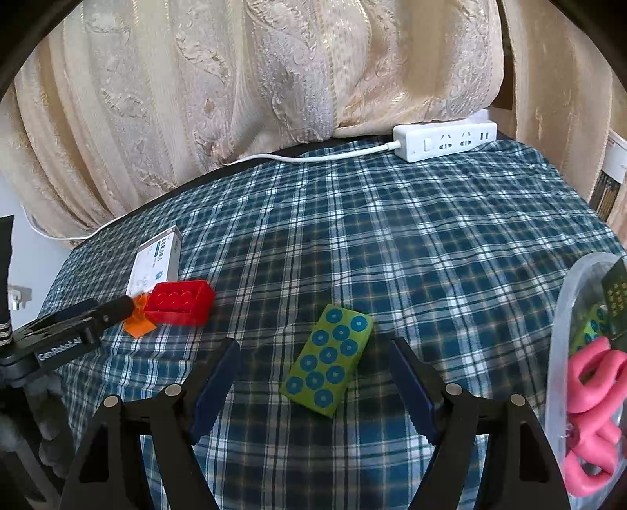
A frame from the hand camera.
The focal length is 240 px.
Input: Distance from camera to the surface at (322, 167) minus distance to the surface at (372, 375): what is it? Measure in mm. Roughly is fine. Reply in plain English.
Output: Roughly 173 mm.
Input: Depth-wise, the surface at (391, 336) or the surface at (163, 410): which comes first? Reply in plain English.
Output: Should be the surface at (163, 410).
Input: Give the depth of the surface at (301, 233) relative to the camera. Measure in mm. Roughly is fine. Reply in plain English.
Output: Its depth is about 216 mm.
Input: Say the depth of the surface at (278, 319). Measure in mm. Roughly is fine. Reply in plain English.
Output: About 162 mm from the camera.
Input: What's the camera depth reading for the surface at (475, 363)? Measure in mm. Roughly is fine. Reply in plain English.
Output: Close to 109 mm.
